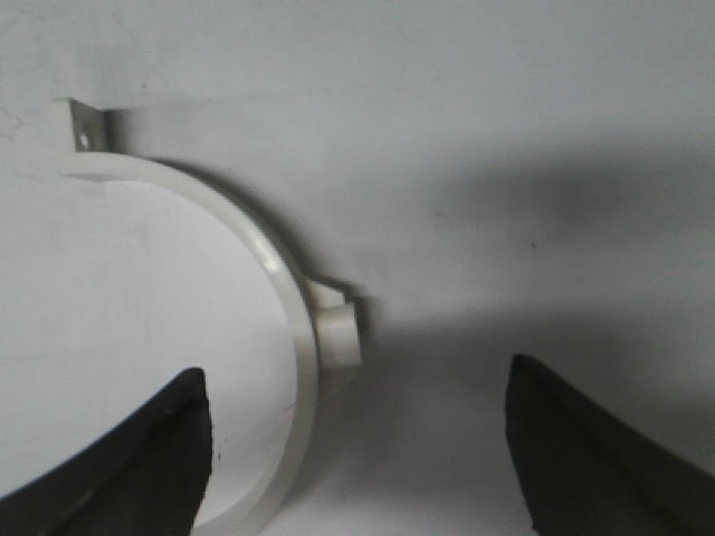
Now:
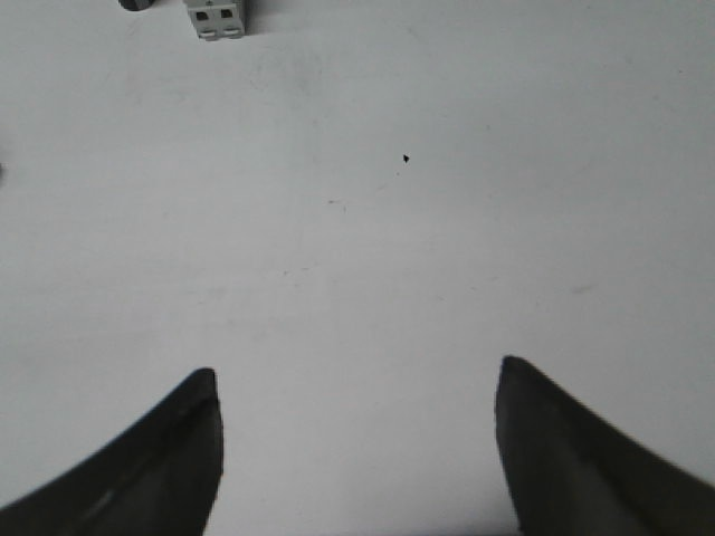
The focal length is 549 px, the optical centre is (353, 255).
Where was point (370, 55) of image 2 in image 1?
[257, 44]
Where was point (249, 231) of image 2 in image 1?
hidden
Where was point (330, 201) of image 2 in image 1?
hidden
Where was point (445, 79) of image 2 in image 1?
[432, 118]
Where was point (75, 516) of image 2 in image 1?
on the gripper
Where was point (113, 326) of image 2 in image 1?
out of view
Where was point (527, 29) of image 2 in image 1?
out of view
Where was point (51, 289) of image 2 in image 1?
out of view
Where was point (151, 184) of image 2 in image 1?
out of view
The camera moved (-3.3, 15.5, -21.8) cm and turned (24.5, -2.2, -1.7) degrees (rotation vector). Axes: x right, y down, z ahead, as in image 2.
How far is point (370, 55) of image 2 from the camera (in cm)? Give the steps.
Match in image 1: (257, 44)
Lens distortion: small
Corrected for the turn = (257, 44) rotated by (-24.5, 2.2, 1.7) degrees = (287, 287)
Shift in y = 287 - 55 = 232 px
Pixels from centre = 287 - 255 = 32 px
Depth = (focal length * move down - pixels from centre * move ahead) / shift = (549 * 15.5 - 32 * (-21.8)) / 232 = (8509.5 - (-697.6)) / 232 = 9207.1 / 232 = 39.7 cm
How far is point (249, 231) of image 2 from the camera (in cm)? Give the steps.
Match in image 1: hidden, so can't triangulate
Depth ~ 34.7 cm
